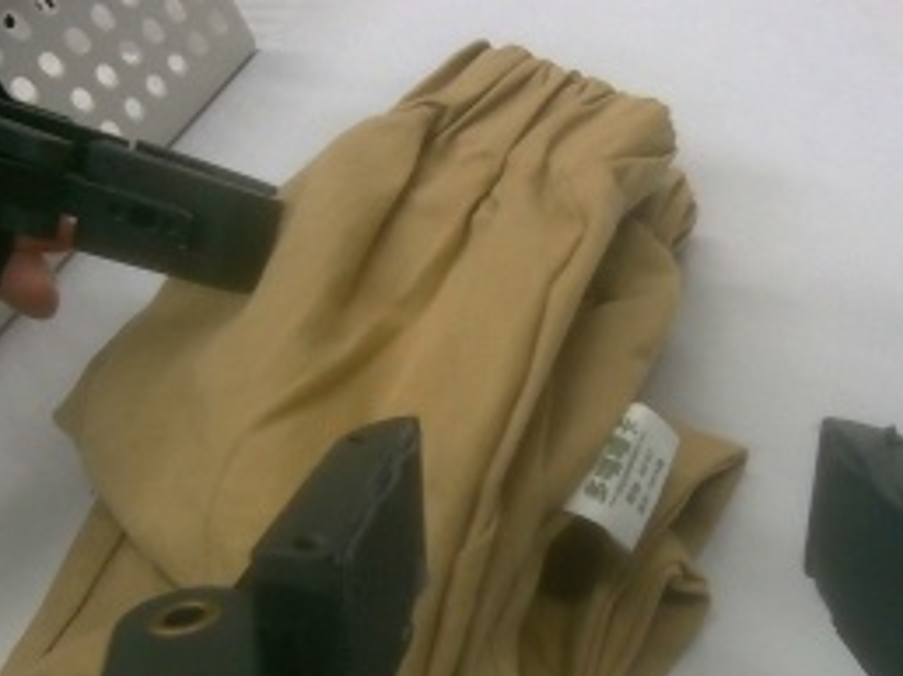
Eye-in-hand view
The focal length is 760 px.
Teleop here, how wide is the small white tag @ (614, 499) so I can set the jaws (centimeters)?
1.5 centimeters

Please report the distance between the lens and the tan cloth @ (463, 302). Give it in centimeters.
16.6 centimeters

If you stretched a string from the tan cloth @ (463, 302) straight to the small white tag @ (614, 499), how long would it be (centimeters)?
5.5 centimeters

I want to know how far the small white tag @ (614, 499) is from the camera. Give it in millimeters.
148 millimeters

